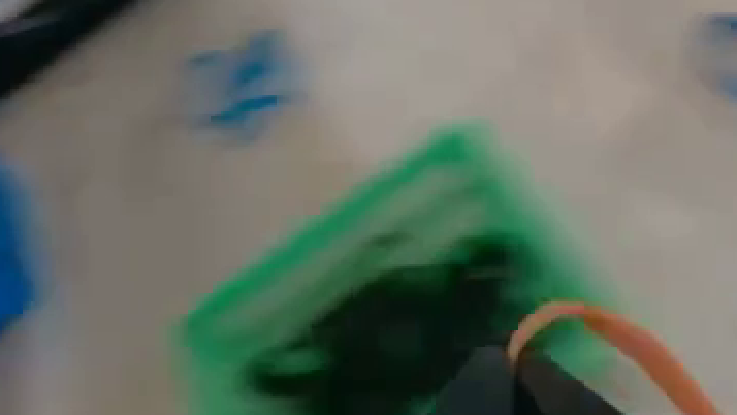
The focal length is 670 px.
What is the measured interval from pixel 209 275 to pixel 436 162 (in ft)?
0.545

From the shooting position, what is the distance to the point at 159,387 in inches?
13.91

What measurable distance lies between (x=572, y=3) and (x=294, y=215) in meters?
0.186

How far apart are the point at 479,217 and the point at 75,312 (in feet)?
0.876

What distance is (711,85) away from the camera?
0.283 m

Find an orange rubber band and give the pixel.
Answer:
(643, 364)

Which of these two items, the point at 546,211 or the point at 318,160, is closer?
the point at 546,211

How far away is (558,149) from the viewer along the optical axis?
307mm

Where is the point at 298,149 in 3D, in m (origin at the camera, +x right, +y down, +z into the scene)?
(-0.038, -0.032, 0.396)

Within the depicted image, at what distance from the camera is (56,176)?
1.664 feet

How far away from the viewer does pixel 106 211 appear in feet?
1.496

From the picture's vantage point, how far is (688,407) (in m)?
0.219

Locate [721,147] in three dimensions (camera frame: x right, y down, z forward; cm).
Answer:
(14.8, -2.6, 26.6)

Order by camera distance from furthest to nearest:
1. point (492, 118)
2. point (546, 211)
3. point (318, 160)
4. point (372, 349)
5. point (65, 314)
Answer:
point (65, 314)
point (318, 160)
point (492, 118)
point (546, 211)
point (372, 349)

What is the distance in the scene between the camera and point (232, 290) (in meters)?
0.282

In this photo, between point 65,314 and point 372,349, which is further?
point 65,314

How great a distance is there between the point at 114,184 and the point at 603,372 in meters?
0.347

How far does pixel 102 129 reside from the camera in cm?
51.1
